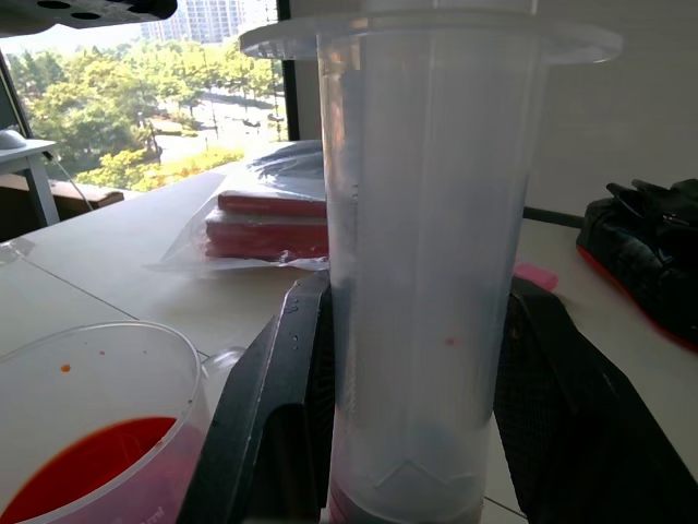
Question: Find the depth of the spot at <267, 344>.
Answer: 3 inches

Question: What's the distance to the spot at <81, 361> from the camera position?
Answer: 8 inches

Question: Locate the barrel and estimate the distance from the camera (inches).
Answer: <420, 251>, 3 inches

